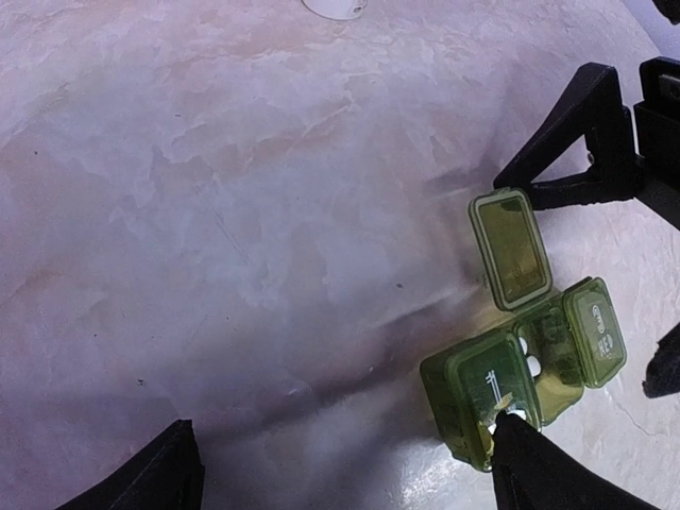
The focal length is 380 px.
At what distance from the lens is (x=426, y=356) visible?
125mm

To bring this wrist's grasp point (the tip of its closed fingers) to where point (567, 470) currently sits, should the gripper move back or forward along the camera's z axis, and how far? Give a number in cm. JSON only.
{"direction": "back", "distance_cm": 3.5}

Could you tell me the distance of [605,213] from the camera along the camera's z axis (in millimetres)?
178

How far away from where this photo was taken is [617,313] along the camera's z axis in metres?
0.161

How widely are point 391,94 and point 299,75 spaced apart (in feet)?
0.134

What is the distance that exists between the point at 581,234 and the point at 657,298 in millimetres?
86

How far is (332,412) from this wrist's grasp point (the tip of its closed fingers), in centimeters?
1.7

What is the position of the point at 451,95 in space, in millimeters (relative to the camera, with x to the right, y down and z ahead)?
(53, -77, 164)

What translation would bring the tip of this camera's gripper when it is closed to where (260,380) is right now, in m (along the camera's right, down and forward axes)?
(-0.026, -0.013, 0.014)

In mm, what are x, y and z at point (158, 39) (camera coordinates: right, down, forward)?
(-78, -92, 129)

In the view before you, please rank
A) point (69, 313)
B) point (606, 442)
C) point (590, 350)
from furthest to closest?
point (606, 442) → point (590, 350) → point (69, 313)

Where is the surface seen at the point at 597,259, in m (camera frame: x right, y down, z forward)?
(0.134, 0.002, 0.165)

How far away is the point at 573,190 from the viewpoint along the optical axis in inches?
5.32

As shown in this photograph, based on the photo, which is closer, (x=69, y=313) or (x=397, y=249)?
(x=69, y=313)

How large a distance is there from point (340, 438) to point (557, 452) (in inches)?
2.60

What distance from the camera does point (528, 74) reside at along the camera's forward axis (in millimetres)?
192

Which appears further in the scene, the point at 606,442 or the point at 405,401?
the point at 606,442

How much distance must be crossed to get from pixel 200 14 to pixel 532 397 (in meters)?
0.203

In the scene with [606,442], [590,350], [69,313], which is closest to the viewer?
[69,313]

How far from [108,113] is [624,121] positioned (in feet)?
0.674

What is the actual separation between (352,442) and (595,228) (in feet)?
0.541

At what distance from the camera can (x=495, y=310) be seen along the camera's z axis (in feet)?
0.452

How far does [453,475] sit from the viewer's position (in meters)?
0.115

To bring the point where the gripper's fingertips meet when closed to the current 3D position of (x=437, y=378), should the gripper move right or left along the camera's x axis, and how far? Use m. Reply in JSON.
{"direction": "right", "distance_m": 0.028}

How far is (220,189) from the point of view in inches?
4.73

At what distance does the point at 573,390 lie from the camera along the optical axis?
11.8cm

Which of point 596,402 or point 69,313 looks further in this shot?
point 596,402
